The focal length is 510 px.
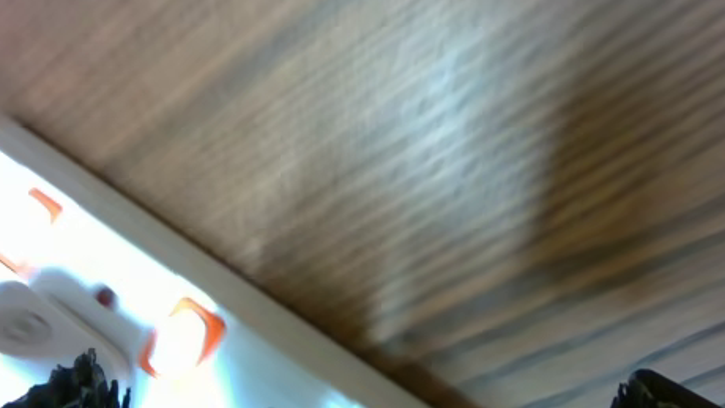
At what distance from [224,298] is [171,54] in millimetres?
69

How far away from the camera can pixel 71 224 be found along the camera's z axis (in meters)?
0.139

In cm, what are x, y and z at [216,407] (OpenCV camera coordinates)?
(-3.6, 5.0, 12.5)

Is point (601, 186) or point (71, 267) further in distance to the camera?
point (71, 267)

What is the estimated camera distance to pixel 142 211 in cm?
15.3

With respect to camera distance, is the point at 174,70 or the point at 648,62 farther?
the point at 174,70

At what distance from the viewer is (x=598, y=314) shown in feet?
0.393

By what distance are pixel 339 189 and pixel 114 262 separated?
0.062 meters

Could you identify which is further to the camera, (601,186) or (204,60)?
(204,60)

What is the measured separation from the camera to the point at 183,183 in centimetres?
15.0

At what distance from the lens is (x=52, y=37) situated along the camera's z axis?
6.13 inches

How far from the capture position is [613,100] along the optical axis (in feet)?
0.367

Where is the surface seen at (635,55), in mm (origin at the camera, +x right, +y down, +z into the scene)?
(59, -32, 109)

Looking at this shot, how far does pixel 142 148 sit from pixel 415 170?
0.268 feet

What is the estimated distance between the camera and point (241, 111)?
0.459ft

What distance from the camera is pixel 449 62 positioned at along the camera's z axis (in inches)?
4.78

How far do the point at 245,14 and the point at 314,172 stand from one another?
0.148ft

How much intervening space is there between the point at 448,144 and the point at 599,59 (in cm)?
3.8

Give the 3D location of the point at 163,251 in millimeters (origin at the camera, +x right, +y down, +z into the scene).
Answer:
(-54, 13, 140)

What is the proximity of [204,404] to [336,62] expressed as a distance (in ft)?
0.299

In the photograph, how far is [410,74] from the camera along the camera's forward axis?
125 mm
